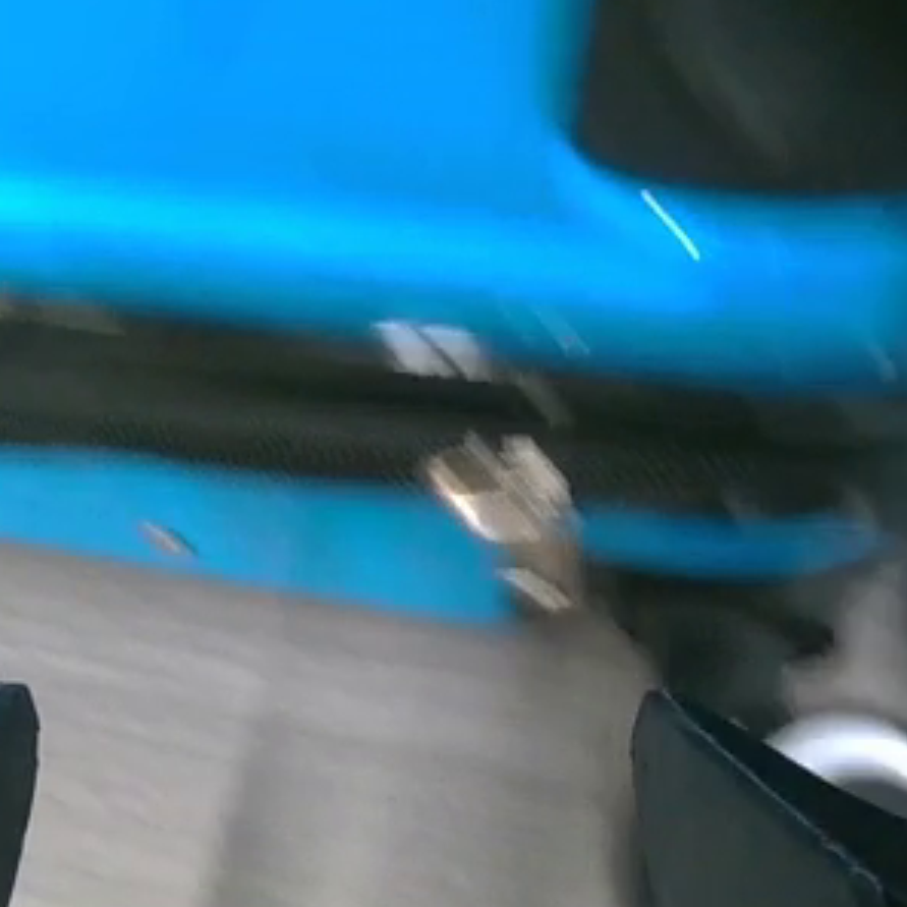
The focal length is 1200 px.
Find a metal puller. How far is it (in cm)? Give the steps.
Position in the image: (499, 496)
Edge pixels: (490, 545), (566, 482)
Size in pixels = sqrt((566 - 490)^2 + (545 - 482)^2) = 99 px
Physical size ≈ 1.4 cm
Distance from the camera = focal length * physical size / size in pixels = 1200 * 1.4 / 99 = 17.0 cm
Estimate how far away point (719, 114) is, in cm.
12.4
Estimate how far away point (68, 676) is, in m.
0.275
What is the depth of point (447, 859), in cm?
25.2
